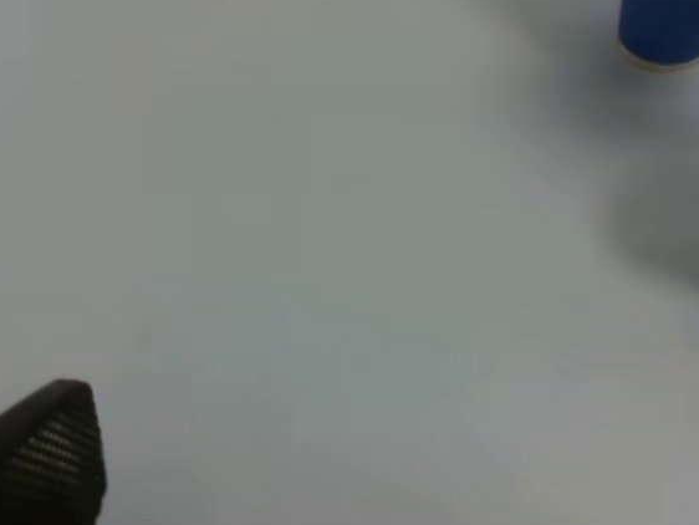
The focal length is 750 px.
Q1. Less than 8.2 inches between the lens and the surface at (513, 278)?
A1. No

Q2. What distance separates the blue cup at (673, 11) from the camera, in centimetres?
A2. 39.5

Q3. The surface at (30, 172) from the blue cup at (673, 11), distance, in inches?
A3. 14.4

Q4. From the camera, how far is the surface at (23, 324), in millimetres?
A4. 381

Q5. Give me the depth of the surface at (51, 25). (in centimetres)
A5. 51.5

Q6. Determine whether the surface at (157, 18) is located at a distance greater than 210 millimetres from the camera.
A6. Yes

